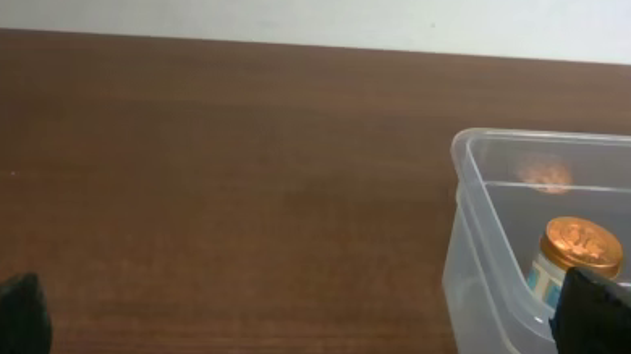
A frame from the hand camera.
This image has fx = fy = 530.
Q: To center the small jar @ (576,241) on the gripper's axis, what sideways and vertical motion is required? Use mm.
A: Right 146 mm, down 116 mm.
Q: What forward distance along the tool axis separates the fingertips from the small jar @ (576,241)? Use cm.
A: 15.4 cm.
